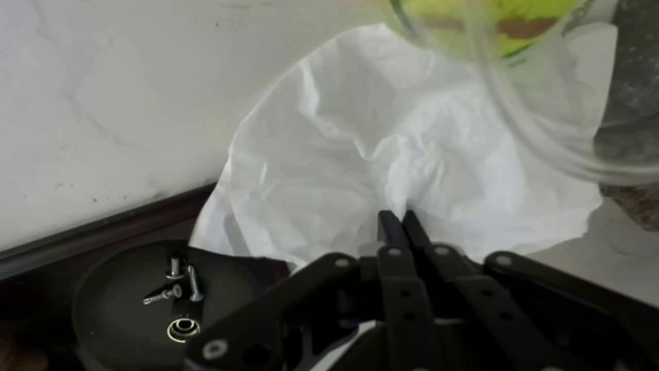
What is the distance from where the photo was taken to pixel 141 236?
0.543 feet

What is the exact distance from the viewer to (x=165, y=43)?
0.14 m

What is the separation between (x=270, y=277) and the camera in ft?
0.64

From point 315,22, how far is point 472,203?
9.9cm

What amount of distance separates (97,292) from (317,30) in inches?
5.92

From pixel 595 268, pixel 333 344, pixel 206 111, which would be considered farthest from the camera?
pixel 595 268

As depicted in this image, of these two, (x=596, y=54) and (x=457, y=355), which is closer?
(x=457, y=355)

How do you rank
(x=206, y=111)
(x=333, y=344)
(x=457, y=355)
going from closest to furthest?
(x=457, y=355)
(x=333, y=344)
(x=206, y=111)

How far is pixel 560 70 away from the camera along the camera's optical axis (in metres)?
0.18

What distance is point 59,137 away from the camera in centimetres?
14.6

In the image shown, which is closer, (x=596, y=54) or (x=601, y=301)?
(x=601, y=301)

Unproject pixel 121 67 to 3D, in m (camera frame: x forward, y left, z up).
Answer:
(0.140, 0.078, 0.045)

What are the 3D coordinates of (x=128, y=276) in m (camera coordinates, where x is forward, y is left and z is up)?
(0.173, 0.093, -0.040)

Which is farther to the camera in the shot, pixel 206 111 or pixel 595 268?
pixel 595 268

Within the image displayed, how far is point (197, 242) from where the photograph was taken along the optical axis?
0.17 metres

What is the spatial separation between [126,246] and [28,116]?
0.203 feet

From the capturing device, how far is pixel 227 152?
164 mm

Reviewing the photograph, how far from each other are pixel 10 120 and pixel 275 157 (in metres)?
0.10

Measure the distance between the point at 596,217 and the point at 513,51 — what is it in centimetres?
14.3

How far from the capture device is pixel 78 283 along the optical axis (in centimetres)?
16.6

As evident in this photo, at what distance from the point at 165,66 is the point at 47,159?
0.06m

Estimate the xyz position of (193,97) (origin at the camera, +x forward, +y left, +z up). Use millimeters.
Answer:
(151, 55, 36)

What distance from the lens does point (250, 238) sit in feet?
0.55
